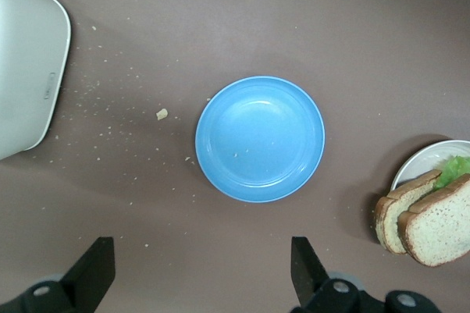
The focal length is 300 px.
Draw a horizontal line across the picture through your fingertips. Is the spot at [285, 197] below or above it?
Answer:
The spot at [285, 197] appears above the fingertips in the picture.
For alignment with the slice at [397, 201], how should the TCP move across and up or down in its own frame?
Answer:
In the gripper's frame, pointing the fingers straight at the slice at [397, 201] calls for a shift of 281 mm right and 77 mm down.
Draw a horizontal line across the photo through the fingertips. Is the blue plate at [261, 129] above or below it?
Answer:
The blue plate at [261, 129] appears above the fingertips in the photo.
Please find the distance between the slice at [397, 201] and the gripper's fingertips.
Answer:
The Euclidean distance from the gripper fingertips to the slice at [397, 201] is 416 mm.
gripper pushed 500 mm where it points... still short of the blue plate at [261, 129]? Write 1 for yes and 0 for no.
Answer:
0
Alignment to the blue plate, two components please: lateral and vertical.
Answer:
The in-plane displacement between the gripper axis and the blue plate amounts to 70 mm right and 33 mm up.
